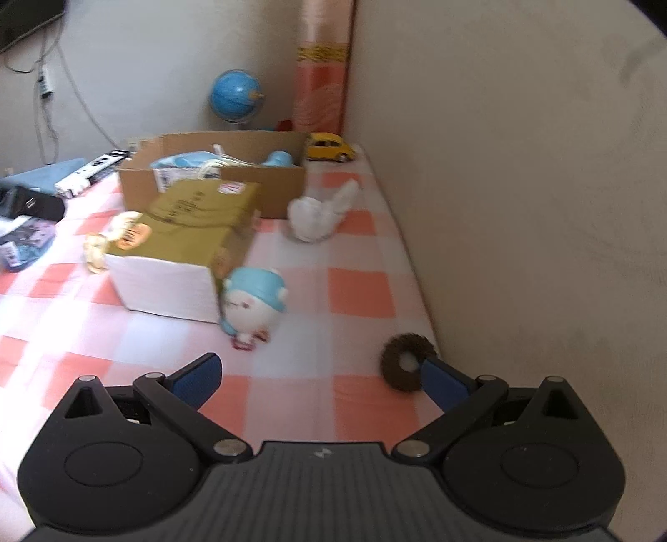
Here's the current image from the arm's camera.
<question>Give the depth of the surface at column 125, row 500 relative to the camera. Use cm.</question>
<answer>3.4 cm.</answer>
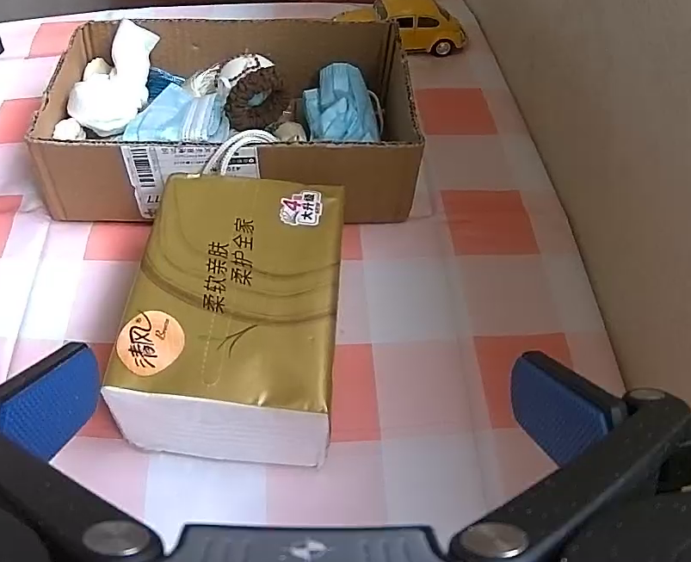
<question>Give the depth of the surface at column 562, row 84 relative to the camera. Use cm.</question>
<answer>41.1 cm.</answer>
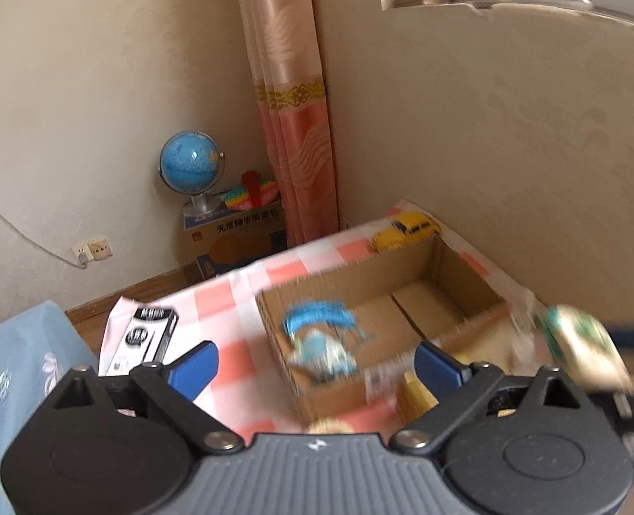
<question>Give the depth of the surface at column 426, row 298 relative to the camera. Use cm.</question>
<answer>39.1 cm.</answer>
